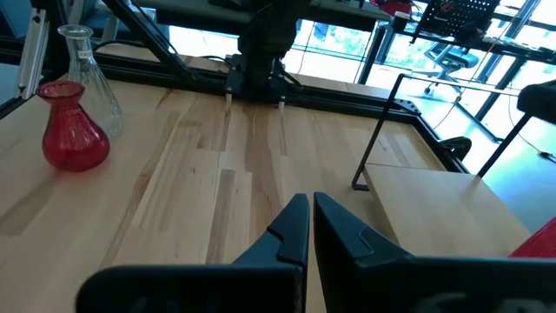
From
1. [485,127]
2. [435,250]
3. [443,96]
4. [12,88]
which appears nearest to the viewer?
[435,250]

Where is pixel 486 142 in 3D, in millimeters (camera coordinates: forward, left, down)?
(2670, -1940, -141)

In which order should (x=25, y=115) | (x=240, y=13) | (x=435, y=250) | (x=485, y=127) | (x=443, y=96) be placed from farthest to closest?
(x=443, y=96)
(x=485, y=127)
(x=240, y=13)
(x=25, y=115)
(x=435, y=250)

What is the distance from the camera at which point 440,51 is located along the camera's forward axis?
3179mm

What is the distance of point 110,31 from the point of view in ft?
4.426

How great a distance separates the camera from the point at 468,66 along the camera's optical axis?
10.012ft

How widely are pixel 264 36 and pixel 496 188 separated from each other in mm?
2320

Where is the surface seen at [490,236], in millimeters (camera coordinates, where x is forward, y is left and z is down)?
(340, -251, 97)

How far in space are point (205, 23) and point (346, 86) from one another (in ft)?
1.564

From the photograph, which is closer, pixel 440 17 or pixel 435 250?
pixel 435 250

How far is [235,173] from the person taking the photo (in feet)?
1.336

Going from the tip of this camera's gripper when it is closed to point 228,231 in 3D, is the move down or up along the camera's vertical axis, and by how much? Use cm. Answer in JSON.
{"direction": "down", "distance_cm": 6.9}

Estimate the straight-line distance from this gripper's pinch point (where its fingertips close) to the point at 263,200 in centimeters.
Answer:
27.4

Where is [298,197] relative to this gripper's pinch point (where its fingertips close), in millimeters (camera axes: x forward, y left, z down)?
(-9, 5, -4)

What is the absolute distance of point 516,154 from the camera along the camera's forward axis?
2.581 m

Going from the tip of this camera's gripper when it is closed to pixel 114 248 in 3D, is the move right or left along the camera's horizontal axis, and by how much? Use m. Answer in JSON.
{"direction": "left", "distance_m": 0.183}

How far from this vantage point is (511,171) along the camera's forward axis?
2.322 meters

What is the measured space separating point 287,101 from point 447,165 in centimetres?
33.5

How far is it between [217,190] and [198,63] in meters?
0.413

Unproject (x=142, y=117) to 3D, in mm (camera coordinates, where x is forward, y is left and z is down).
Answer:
(466, 235, -65)

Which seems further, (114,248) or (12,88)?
(12,88)

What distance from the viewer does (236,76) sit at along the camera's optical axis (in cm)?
59.5

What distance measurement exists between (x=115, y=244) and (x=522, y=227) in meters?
0.492

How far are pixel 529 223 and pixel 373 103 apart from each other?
1919 mm

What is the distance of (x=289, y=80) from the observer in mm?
621

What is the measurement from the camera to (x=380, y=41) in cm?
254.1

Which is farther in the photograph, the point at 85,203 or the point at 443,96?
the point at 443,96
